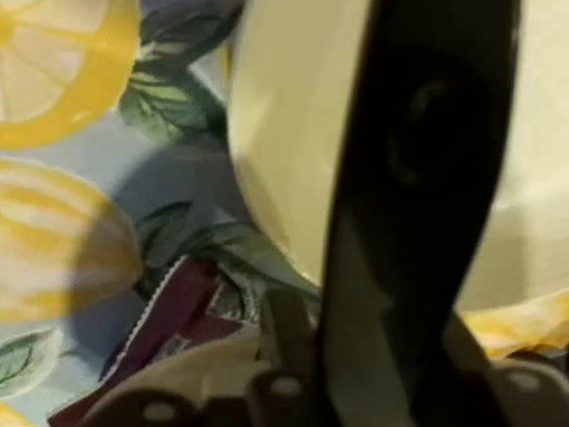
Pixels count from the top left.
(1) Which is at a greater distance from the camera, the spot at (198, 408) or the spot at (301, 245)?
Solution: the spot at (301, 245)
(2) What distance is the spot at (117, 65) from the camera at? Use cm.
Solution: 26.2cm
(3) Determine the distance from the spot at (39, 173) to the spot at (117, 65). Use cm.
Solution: 4.5cm
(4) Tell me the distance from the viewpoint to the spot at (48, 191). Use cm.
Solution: 28.4cm
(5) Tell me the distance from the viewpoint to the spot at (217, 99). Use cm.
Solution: 28.2cm
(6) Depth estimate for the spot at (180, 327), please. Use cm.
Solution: 29.0cm
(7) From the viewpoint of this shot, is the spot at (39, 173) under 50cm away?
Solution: yes
